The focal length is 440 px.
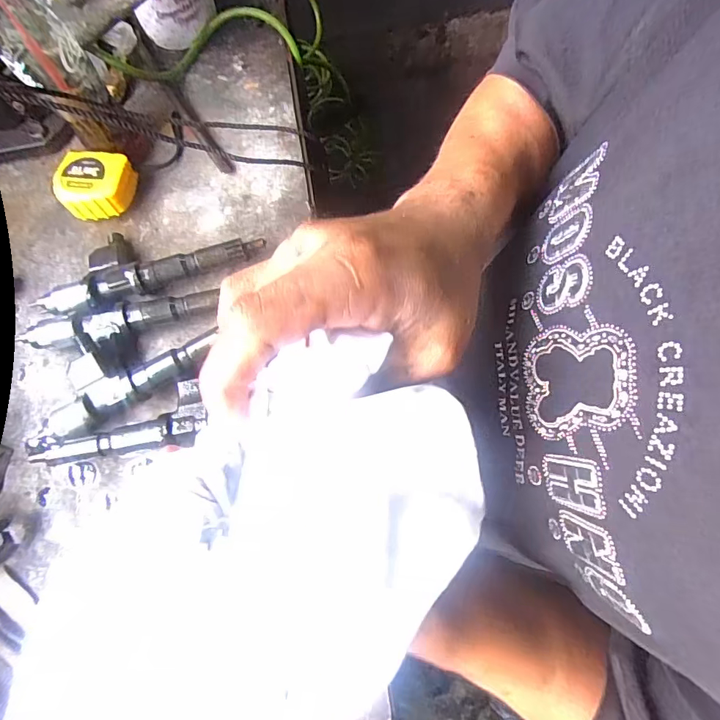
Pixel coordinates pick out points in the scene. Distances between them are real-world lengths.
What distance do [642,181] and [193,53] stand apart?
19.40 inches

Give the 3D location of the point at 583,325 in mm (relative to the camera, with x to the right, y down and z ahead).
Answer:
(93, -14, 184)

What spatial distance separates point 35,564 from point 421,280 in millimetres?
412

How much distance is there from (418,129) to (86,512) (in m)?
1.389

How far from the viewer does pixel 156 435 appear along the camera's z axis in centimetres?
36.6

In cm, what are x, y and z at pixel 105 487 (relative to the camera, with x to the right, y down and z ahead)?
(-21.8, 11.0, 37.8)

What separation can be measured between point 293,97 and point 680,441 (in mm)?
476

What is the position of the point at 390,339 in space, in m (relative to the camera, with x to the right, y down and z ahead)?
(0.011, -0.008, 0.159)

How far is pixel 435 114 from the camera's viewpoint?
53.71 inches

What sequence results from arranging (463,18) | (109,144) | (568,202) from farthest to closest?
(463,18) → (109,144) → (568,202)

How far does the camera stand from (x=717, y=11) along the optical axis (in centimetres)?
15.9

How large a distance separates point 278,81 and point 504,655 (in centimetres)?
53.1

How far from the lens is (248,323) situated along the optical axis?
13.2cm

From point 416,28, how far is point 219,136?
100.5cm

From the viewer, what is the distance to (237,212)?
433 millimetres

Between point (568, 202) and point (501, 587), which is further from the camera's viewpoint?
point (501, 587)

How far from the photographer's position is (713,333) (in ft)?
0.454

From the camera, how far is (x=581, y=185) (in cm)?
19.9

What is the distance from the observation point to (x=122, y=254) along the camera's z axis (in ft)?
1.352

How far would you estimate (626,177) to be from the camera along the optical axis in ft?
0.567

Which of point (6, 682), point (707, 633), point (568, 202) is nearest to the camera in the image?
point (707, 633)

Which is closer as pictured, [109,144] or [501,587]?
[501,587]

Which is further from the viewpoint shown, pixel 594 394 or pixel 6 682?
pixel 6 682
